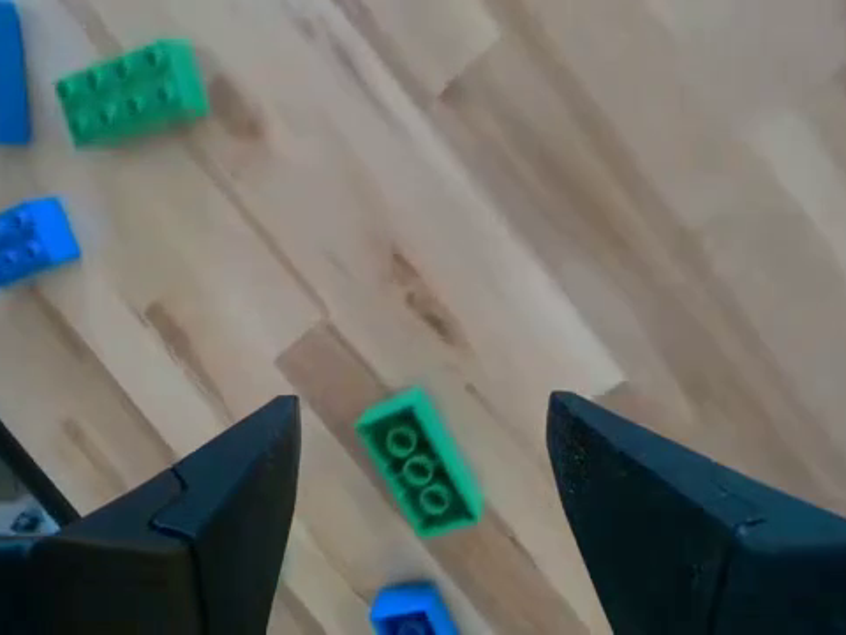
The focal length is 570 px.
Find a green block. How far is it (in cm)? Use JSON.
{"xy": [413, 450], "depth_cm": 26.3}
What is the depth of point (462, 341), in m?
0.262
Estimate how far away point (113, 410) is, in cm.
32.8
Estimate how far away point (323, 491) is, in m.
0.305
